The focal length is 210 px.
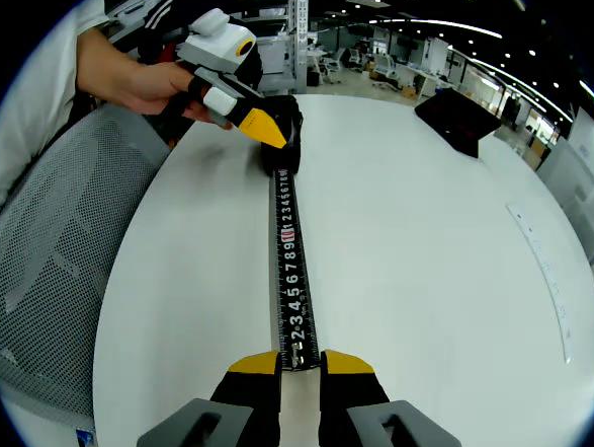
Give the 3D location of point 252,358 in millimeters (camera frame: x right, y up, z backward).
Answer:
(-21, -62, -84)

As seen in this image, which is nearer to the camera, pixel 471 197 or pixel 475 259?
pixel 475 259

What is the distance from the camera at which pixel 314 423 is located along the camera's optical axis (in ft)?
0.310

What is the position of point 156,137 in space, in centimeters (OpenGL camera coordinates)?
(-25.6, 16.4, -30.9)

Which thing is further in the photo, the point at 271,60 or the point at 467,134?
the point at 271,60

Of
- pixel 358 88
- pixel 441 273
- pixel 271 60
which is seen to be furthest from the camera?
pixel 358 88

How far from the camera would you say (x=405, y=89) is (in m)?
3.095

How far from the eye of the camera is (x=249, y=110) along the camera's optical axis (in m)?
0.191

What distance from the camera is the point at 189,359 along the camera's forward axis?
12.1cm

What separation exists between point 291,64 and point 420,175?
117.1cm

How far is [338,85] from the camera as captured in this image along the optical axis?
3086 mm

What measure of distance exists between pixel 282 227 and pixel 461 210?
0.238 m

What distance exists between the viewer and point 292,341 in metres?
0.112

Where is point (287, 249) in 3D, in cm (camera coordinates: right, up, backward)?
(-0.7, -2.0, -16.4)

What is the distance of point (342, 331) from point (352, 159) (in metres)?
0.225

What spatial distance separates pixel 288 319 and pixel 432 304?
4.96 inches

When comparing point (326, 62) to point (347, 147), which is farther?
point (326, 62)

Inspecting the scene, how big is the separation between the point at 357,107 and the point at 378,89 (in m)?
3.741

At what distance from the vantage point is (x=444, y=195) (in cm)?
24.2

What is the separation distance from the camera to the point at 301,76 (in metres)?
0.864

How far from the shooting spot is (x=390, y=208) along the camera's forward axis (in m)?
0.221

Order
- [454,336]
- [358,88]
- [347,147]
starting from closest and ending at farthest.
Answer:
[454,336] < [347,147] < [358,88]

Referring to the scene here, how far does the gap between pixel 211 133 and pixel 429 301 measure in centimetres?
41.4
